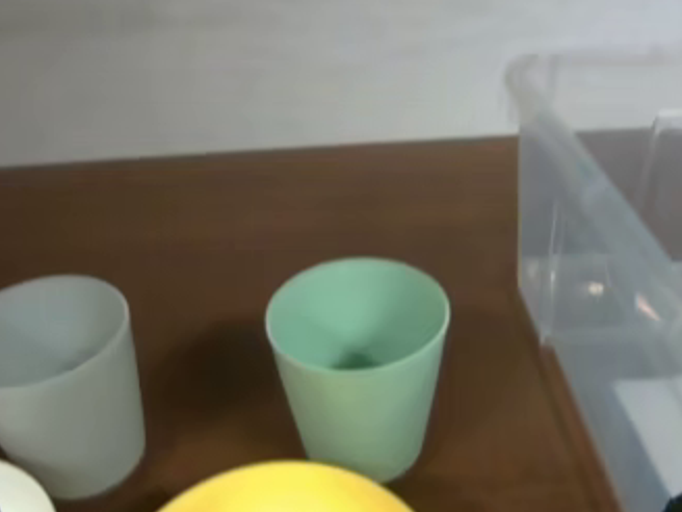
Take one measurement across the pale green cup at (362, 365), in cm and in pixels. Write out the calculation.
True size ≈ 7.3 cm
Opposite edges: (273, 346), (436, 382)
Size in the image = √((436 - 273)² + (382 - 346)²) = 167 px
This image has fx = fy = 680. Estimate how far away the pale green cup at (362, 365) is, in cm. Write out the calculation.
Distance = focal length · true size / size in the image = 680 · 7.3 / 167 = 29.7 cm
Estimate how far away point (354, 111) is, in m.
0.608
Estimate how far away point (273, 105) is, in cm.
60.3
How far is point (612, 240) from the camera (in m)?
0.242
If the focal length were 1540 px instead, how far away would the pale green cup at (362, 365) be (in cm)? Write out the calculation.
Distance = focal length · true size / size in the image = 1540 · 7.3 / 167 = 67.3 cm
